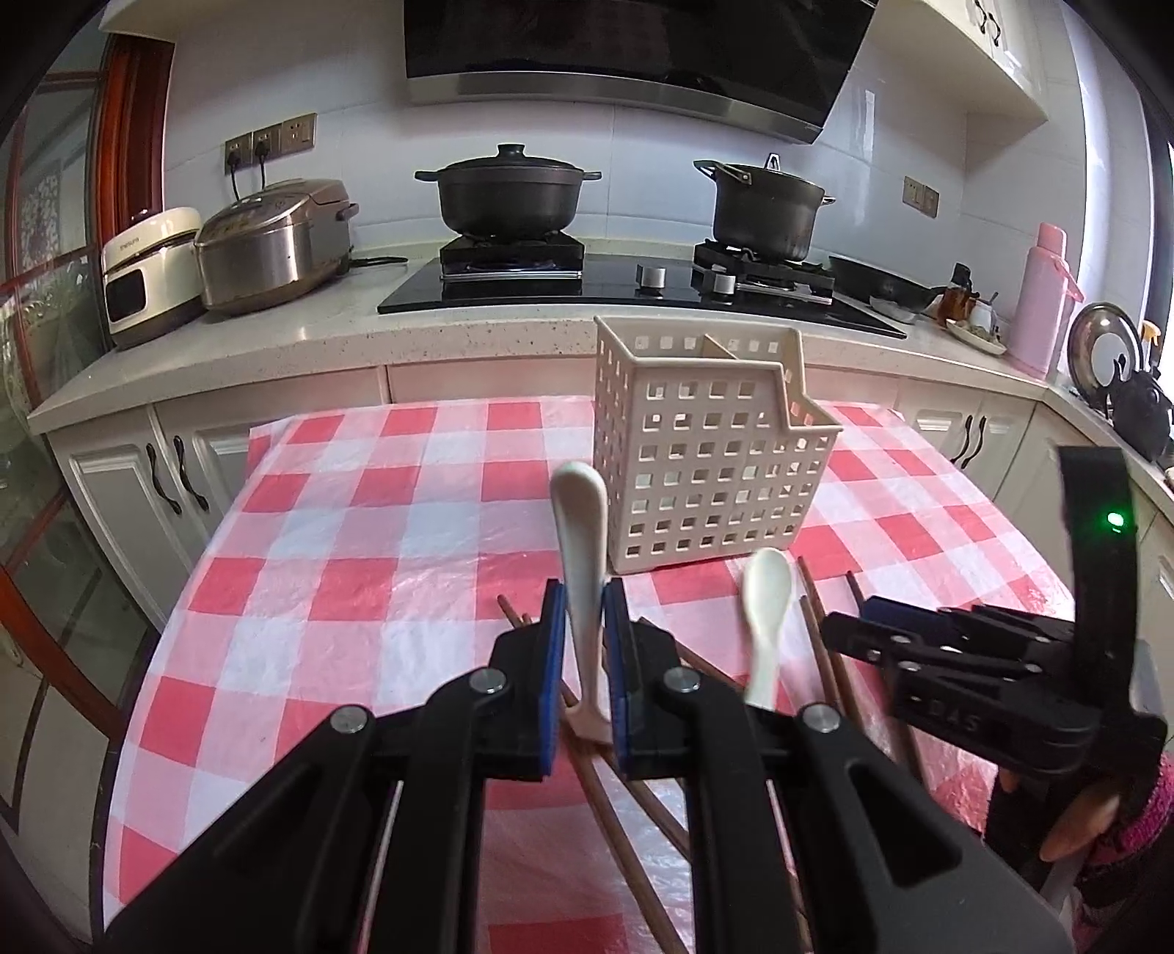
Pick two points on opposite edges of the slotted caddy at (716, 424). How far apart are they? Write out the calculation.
Physical span ≈ 15.7 cm
Opposite edges: (715, 560), (718, 328)
Span in the image = √((718 - 715)² + (560 - 328)²) = 232 px
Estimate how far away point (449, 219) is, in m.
0.587
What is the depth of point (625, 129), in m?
0.775
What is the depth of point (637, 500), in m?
0.256
